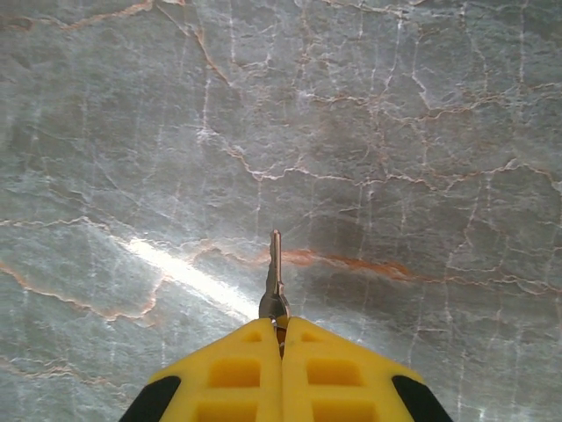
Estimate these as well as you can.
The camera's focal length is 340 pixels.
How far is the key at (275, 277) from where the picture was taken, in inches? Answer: Approximately 4.9 in.
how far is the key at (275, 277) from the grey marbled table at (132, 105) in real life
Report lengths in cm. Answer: Approximately 8.4 cm.
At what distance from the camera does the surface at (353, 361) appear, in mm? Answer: Approximately 70 mm.
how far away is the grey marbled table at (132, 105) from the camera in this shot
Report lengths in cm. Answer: Approximately 13.0 cm.
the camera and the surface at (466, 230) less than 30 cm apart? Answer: Yes.
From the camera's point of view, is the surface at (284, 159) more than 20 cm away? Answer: No.
